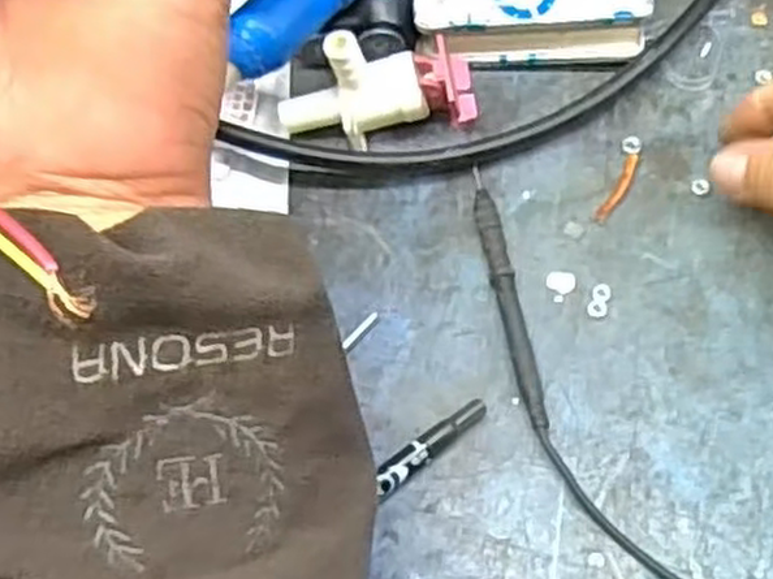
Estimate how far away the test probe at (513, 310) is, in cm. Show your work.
Edges: (478, 178), (543, 444)
Actual size ≈ 10.3 cm
Size in pixels = sqrt((543 - 478)^2 + (444 - 178)^2) = 274 px
Focal length ≈ 960 px
Depth = focal length * actual size / size in pixels = 960 * 10.3 / 274 = 36.1 cm
